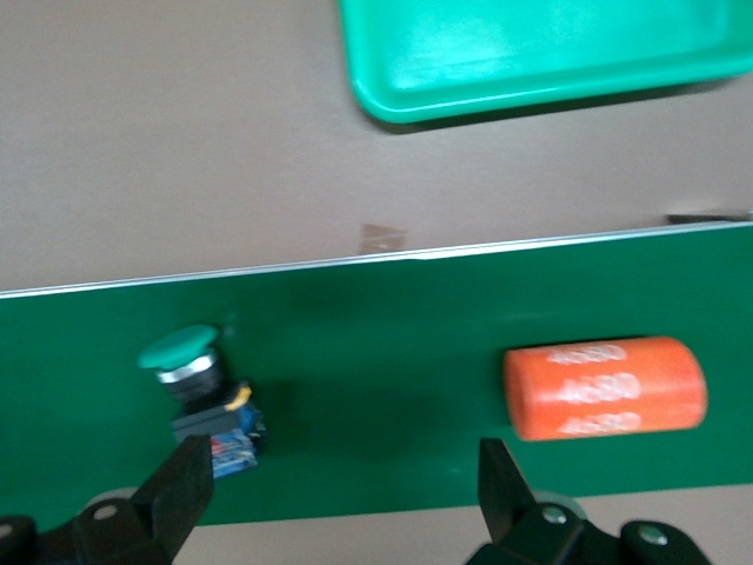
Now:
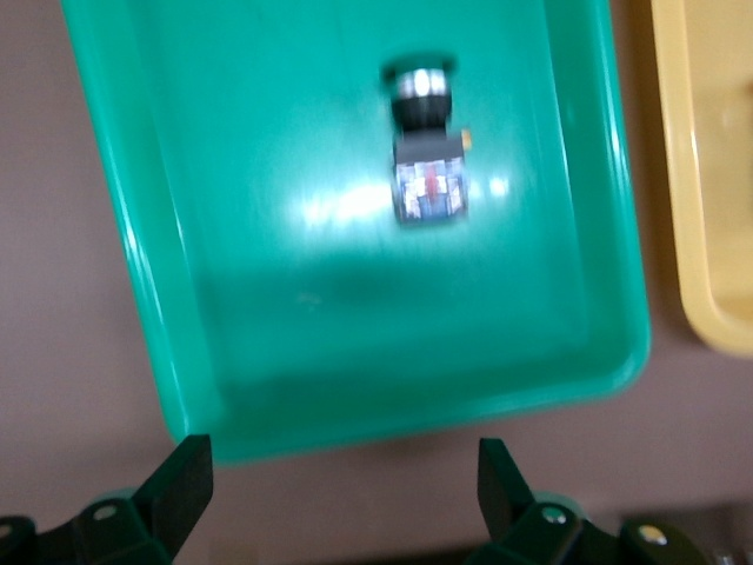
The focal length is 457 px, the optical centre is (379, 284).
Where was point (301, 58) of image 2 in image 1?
out of view
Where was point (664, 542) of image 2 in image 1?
on the gripper
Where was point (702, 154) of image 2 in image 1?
out of view
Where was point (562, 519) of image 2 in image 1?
on the gripper
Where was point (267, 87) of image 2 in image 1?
out of view
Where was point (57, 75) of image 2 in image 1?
out of view
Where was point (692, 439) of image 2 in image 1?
out of view
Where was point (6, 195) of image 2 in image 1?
out of view
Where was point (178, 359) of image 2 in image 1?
[362, 30]
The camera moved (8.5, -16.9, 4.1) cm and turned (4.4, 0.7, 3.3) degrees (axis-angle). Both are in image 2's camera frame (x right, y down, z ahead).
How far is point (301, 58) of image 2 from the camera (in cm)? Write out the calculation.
Match in image 1: out of view, so can't triangulate
Depth by eye: about 23.9 cm
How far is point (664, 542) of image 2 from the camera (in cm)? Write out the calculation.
Match in image 1: it moves with the camera, so can't triangulate
Depth by eye: about 9.2 cm
